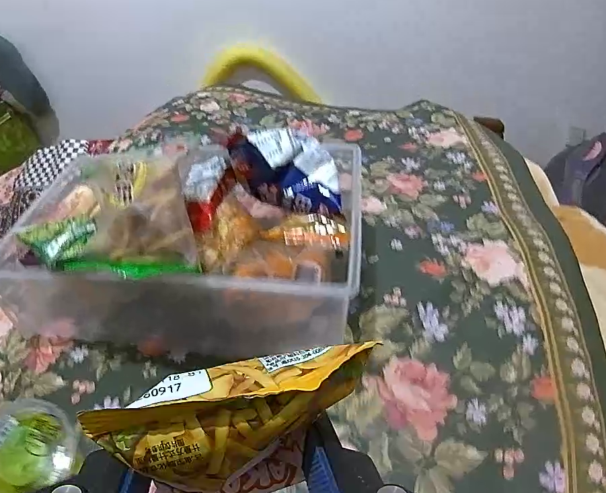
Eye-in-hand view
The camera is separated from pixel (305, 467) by 98 mm.
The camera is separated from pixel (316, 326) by 219 mm.
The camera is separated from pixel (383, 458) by 192 mm.
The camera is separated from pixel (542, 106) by 1318 mm.
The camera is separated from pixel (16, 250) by 256 mm.
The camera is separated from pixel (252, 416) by 83 mm.
